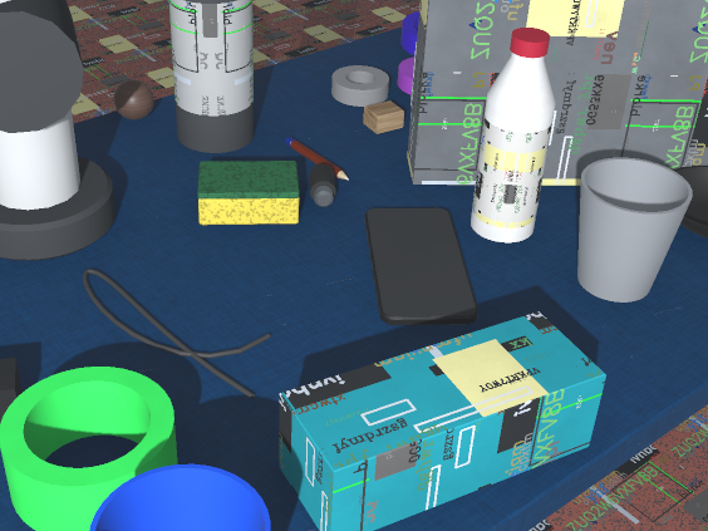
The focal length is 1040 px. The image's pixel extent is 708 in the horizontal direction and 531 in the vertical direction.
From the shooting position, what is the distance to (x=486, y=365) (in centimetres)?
66.9

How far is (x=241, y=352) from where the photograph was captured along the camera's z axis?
0.769 metres

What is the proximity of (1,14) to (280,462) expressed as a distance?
37.2 centimetres

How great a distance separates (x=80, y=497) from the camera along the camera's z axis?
600mm

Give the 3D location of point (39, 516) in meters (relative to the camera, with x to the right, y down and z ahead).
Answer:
(-0.186, 0.149, 0.616)

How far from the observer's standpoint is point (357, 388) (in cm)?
64.6

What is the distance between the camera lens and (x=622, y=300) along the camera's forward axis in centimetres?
84.2

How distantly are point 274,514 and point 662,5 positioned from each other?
54.6 centimetres

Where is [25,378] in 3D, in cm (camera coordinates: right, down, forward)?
(-23.2, 8.0, 73.7)

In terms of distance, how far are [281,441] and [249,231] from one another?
28.5 centimetres

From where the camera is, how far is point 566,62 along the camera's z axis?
0.916 meters

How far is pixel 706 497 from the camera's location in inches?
73.16

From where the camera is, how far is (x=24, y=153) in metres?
0.823

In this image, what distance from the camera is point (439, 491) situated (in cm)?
64.9

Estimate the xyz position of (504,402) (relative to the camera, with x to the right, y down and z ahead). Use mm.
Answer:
(92, 84, 642)
